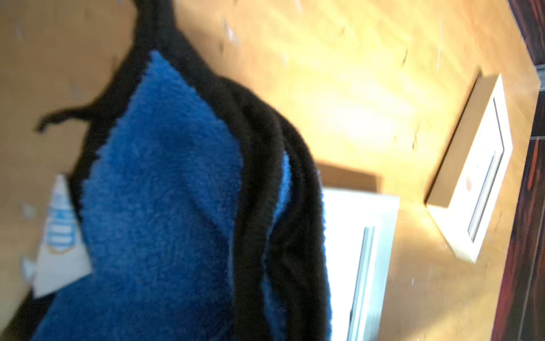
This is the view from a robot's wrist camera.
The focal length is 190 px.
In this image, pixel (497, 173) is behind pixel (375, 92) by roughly 14.7 cm.
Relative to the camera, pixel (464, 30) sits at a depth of 22.8 cm.
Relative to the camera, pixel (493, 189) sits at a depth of 30.3 cm.
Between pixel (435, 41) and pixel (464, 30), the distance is 7.6 cm.
